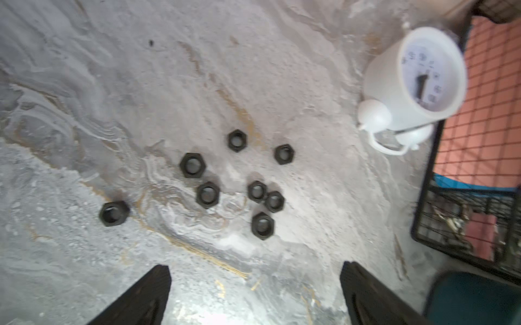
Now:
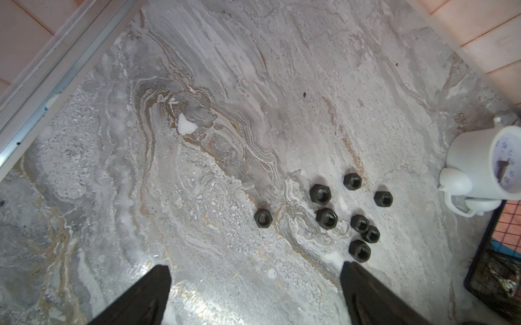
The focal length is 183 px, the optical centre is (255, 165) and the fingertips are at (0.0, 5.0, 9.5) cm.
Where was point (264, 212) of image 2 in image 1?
[111, 206]
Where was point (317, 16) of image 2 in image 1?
out of view
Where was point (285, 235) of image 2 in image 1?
[157, 228]
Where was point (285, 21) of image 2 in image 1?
out of view
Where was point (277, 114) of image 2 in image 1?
[116, 74]
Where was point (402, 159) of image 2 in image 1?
[304, 102]
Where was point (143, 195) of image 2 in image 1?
out of view
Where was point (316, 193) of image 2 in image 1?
[185, 166]
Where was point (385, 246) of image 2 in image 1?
[301, 212]
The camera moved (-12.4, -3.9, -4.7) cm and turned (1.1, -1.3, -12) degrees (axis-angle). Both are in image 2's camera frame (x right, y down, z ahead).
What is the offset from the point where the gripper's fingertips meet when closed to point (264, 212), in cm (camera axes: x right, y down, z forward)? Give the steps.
Match in image 1: (111, 206)
Lens distortion: small
Without the rotation = (111, 206) rotated by (-1.1, 1.3, 12) degrees = (112, 179)
Shift in x = 112 - 264 = -152 px
Pixels from centre = 112 - 255 = -143 px
Depth = (focal length * move right - pixels from centre * move ahead) / shift = (183 * (-12.4) - (-143) * (-4.7)) / (-152) = (-2269.2 - 672.1) / (-152) = -2941.3 / (-152) = 19.4 cm
Right of the camera: about 0.9 cm
Down from the camera: about 4.6 cm
From the fingertips = (right, down, depth) - fingertips = (0.9, 4.6, 19.4) - (0.0, 5.0, 9.5) = (0.9, -0.4, 9.9) cm
Between the fingers? no
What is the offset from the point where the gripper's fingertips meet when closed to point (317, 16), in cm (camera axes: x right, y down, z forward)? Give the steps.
Match in image 1: out of view, so can't triangulate
Depth by eye: about 22.1 cm
Right of the camera: about 7.4 cm
Down from the camera: about -17.0 cm
From the fingertips = (right, down, depth) - fingertips = (7.4, -17.0, 22.1) - (0.0, 5.0, 9.5) = (7.4, -22.0, 12.6) cm
Between the fingers? no
